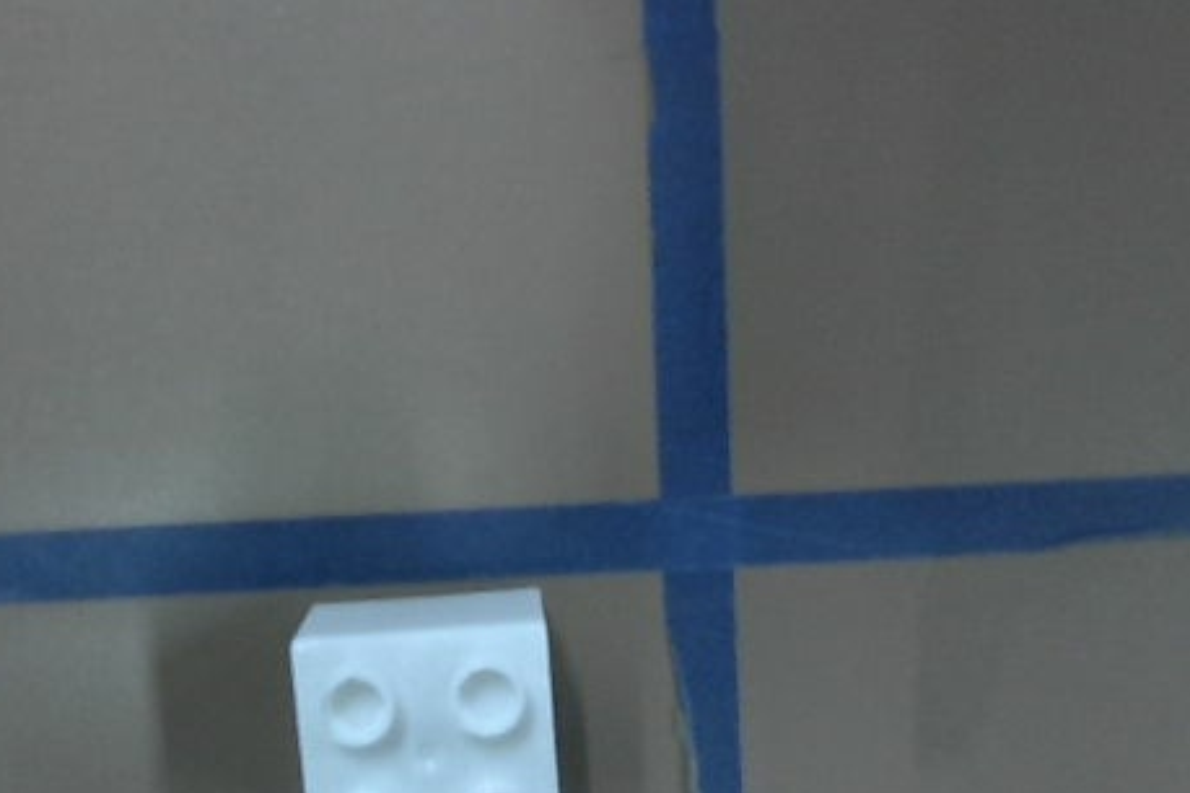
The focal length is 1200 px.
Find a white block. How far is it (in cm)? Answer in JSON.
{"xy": [426, 721], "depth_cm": 15.1}
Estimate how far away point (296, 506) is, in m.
0.169
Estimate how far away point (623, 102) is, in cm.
16.3
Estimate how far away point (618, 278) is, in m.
0.165
